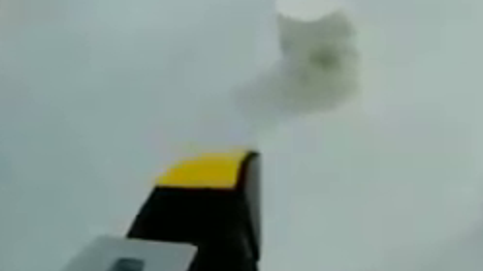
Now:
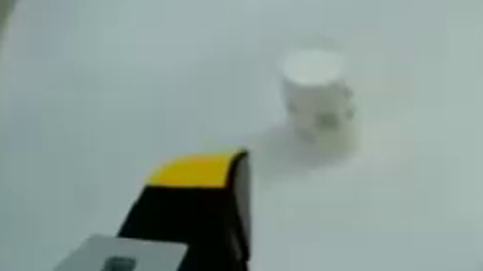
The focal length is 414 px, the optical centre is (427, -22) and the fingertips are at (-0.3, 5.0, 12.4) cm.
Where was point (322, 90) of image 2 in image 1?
[322, 27]
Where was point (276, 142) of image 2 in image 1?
[274, 85]
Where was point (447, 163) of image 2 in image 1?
[450, 106]
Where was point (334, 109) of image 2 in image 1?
[334, 48]
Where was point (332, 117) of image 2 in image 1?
[332, 56]
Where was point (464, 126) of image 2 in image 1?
[467, 69]
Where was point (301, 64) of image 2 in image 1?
[299, 3]
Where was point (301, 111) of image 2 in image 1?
[300, 51]
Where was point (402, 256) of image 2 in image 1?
[405, 202]
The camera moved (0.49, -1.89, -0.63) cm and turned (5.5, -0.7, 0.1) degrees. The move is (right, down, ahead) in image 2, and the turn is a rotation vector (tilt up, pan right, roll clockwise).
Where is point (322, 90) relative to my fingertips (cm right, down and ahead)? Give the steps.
Match in image 1: (322, 27)
Lens distortion: too large to triangulate
Depth ≈ 28.0 cm
Right of the camera ≈ -7.4 cm
Down from the camera ≈ 7.9 cm
From the fingertips = (right, down, depth) − fingertips = (-7.4, 7.9, 28.0) − (-0.3, 5.0, 12.4) = (-7.1, 2.9, 15.6) cm
Would closing now pinch that exact spot? no
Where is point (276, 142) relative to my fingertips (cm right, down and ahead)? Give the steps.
Match in image 1: (274, 85)
Lens distortion: too large to triangulate
Depth ≈ 32.1 cm
Right of the camera ≈ -13.1 cm
Down from the camera ≈ 14.2 cm
From the fingertips = (right, down, depth) − fingertips = (-13.1, 14.2, 32.1) − (-0.3, 5.0, 12.4) = (-12.8, 9.2, 19.7) cm
Would closing now pinch that exact spot? no
